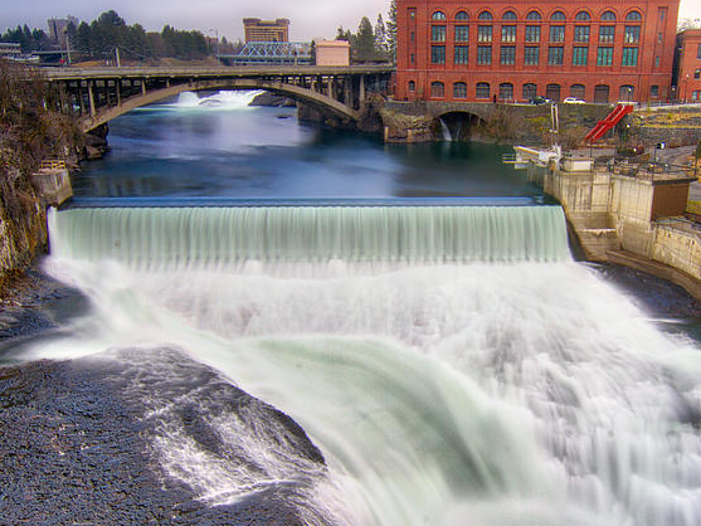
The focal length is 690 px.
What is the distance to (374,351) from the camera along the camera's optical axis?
21464 mm

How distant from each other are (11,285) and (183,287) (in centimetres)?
576

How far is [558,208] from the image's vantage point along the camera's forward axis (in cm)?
3064

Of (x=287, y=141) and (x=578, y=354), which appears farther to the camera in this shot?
(x=287, y=141)

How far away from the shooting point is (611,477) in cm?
1516

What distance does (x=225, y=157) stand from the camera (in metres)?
55.3

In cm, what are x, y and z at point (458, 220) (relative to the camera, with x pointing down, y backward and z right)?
(-181, -2940, 468)

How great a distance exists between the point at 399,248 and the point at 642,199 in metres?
10.8

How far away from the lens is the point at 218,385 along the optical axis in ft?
59.7

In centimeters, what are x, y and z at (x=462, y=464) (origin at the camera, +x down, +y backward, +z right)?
(473, -1569, 262)

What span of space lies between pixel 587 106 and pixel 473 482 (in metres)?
56.0

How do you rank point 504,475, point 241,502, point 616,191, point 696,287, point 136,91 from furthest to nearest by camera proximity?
point 136,91 > point 616,191 > point 696,287 > point 504,475 > point 241,502

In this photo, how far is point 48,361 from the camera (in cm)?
2009

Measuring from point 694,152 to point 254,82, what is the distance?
3879 centimetres

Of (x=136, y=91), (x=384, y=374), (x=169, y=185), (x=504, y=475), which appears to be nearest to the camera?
(x=504, y=475)

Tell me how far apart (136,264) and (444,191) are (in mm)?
18308

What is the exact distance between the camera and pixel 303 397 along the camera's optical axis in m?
18.4

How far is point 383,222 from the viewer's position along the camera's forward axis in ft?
95.8

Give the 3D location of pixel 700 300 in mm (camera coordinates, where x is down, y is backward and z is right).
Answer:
(1388, -24870, 13350)

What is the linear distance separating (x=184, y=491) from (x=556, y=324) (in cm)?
1393

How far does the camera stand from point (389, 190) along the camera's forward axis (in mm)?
40593

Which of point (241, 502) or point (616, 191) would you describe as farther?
point (616, 191)

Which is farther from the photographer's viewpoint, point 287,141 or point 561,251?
point 287,141
